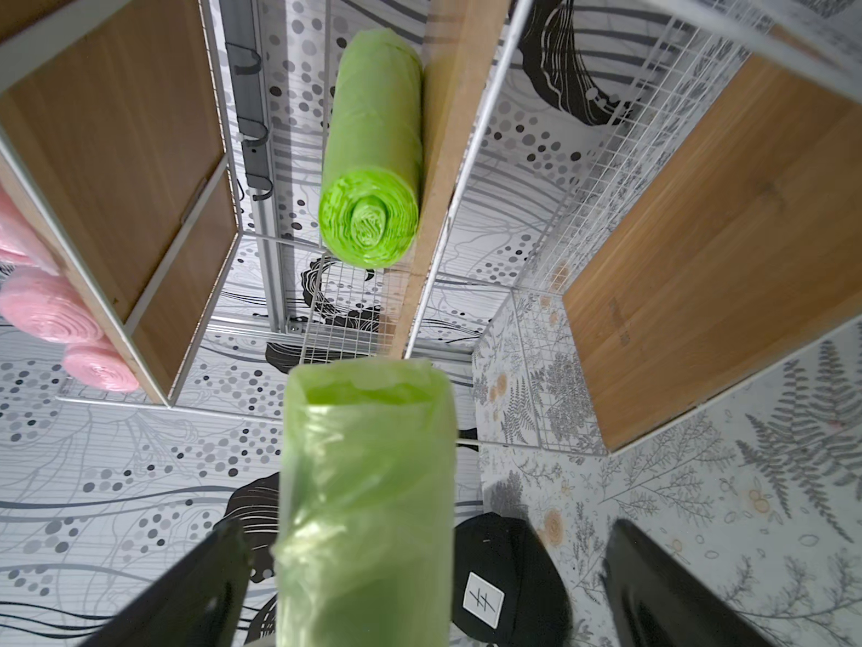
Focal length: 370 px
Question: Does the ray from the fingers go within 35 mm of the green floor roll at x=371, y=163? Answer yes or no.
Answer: No

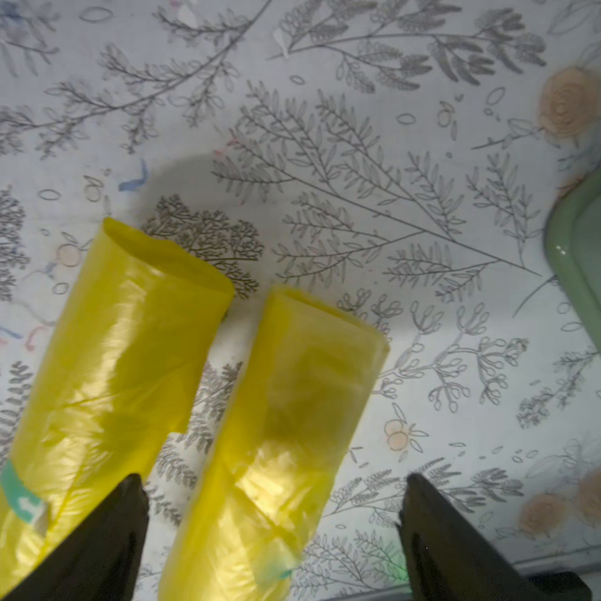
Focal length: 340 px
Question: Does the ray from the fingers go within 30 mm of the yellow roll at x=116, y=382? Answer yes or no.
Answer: No

